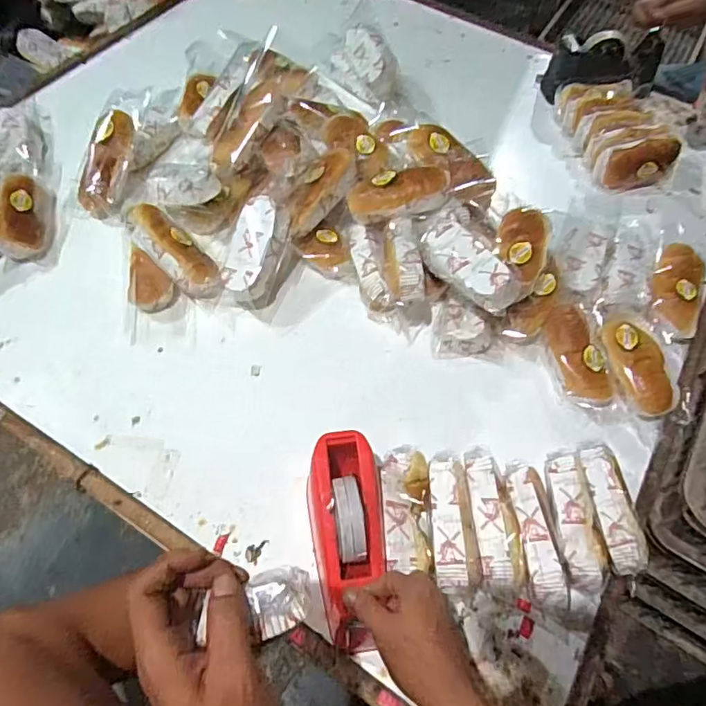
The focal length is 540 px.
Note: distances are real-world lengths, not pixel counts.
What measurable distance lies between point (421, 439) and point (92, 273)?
52.2 centimetres

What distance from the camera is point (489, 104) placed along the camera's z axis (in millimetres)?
1090

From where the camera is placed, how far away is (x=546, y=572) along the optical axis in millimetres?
528

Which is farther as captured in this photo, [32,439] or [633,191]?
[633,191]

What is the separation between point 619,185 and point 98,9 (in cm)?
124.0

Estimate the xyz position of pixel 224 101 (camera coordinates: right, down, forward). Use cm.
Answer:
(-20.9, -40.9, 87.2)

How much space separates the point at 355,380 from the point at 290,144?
367 mm

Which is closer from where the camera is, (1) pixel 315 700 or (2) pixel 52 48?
(1) pixel 315 700

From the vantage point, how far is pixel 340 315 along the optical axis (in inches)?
29.82

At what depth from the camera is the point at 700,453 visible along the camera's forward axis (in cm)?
59.4

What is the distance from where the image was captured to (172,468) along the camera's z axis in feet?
2.120

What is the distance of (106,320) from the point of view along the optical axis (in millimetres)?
735

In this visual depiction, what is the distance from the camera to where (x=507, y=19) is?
5.693ft

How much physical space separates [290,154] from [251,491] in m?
0.484

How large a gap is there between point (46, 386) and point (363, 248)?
457 mm

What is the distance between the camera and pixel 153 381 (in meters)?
0.699

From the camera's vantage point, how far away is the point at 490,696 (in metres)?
0.532

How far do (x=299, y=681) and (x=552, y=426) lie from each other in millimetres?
506

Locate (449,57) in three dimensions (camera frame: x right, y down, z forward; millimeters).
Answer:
(205, -627, 1138)

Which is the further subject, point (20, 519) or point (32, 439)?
point (20, 519)

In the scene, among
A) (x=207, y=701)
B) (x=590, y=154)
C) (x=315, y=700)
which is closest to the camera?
(x=207, y=701)

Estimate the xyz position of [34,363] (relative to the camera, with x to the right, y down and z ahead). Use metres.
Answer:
(-0.424, 0.013, 0.715)

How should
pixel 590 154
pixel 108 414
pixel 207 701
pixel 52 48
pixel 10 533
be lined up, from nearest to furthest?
pixel 207 701
pixel 108 414
pixel 10 533
pixel 590 154
pixel 52 48
